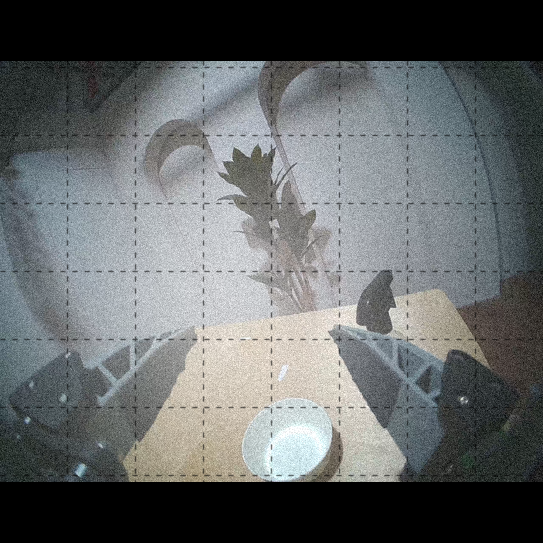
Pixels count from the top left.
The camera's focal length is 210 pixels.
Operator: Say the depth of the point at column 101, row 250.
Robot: 1.72 meters
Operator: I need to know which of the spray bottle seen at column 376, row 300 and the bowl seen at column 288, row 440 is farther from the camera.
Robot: The bowl
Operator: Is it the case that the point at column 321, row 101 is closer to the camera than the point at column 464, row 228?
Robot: No
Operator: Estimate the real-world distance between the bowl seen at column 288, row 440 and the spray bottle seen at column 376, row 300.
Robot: 0.23 meters
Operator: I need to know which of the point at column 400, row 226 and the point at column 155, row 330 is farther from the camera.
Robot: The point at column 155, row 330
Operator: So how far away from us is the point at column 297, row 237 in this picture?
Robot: 1.51 meters
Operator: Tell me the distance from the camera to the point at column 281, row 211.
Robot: 1.51 meters
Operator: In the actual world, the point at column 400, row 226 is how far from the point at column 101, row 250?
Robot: 2.55 meters
